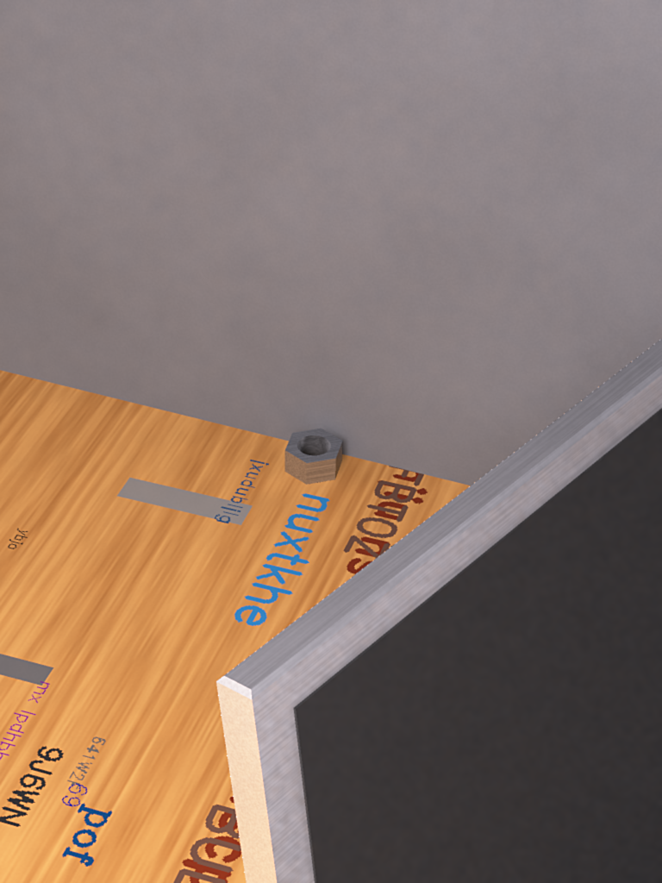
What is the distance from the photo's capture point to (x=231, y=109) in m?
0.611

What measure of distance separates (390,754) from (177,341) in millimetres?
368

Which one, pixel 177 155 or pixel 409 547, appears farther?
pixel 177 155

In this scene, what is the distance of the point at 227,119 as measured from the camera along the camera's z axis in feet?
2.014

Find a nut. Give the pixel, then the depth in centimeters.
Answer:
[313,456], 66.2 centimeters

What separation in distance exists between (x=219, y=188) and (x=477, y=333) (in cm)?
10.4

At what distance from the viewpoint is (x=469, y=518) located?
32.8 centimetres

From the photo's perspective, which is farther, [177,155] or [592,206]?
[177,155]

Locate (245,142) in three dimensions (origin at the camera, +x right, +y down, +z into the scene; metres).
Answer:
(-0.029, -0.102, 0.617)

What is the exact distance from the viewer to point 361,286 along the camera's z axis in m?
0.633

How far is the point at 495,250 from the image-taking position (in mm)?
605

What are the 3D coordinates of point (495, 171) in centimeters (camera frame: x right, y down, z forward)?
(5.4, -8.8, 58.8)

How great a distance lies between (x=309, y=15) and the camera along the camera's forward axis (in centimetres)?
58.0

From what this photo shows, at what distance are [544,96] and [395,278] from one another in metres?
0.091

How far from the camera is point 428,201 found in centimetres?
60.4

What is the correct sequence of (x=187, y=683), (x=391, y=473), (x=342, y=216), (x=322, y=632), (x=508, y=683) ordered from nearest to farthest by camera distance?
(x=322, y=632) < (x=508, y=683) < (x=187, y=683) < (x=342, y=216) < (x=391, y=473)

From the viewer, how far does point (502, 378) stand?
63.4 cm

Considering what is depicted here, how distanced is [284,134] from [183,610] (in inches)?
6.46
